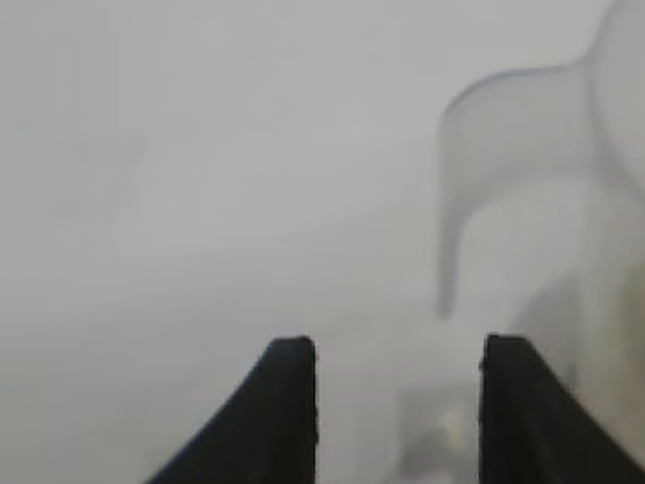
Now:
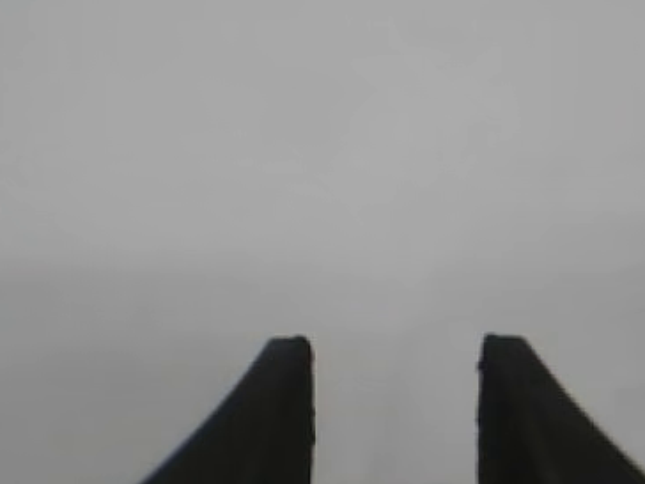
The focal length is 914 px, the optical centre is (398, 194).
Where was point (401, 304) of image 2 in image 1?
[193, 405]
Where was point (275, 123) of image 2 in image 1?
[57, 204]
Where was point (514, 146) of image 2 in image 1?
[339, 178]
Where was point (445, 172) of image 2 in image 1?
[256, 227]
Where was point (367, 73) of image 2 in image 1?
[170, 123]
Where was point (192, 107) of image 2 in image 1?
out of view
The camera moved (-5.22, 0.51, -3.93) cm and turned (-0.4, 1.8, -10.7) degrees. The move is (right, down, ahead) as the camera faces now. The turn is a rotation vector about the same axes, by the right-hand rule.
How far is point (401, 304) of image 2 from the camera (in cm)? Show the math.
In image 1: (193, 405)
Lens distortion: small
Corrected for the turn = (193, 405) rotated by (0.4, -1.8, 10.7) degrees = (128, 355)
Parallax in x = 128 - 401 = -273 px
Pixels from centre = 128 - 398 = -270 px
Depth = (focal length * move right - pixels from centre * move ahead) / parallax = (914 * (-5.22) - (-270) * (-3.93)) / (-273) = (-4771.08 - 1061.1) / (-273) = -5832.18 / (-273) = 21.4 cm
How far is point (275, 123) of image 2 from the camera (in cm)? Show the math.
In image 1: (57, 204)
Lens distortion: small
Corrected for the turn = (57, 204) rotated by (0.4, -1.8, 10.7) degrees = (29, 131)
Parallax in x = 29 - 275 = -246 px
Pixels from centre = 29 - 398 = -369 px
Depth = (focal length * move right - pixels from centre * move ahead) / parallax = (914 * (-5.22) - (-369) * (-3.93)) / (-246) = (-4771.08 - 1450.17) / (-246) = -6221.25 / (-246) = 25.3 cm
